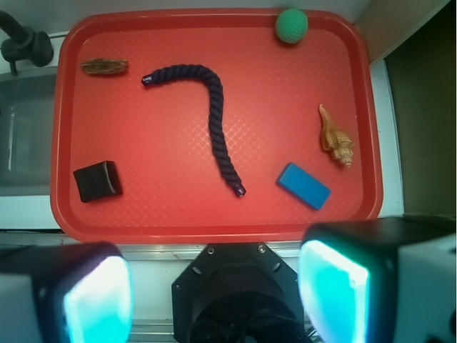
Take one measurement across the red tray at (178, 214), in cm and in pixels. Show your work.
True size ~ 40.0 cm
Opposite edges: (54, 127), (376, 125)
Size in pixels = sqrt((376 - 54)**2 + (127 - 125)**2) = 322 px
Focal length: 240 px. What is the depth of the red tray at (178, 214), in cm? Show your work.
Distance = focal length * true size / size in pixels = 240 * 40.0 / 322 = 29.8 cm
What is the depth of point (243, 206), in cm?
28.5
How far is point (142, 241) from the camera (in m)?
0.272
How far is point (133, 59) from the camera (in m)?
0.300
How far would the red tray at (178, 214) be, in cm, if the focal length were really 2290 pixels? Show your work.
Distance = focal length * true size / size in pixels = 2290 * 40.0 / 322 = 284.5 cm
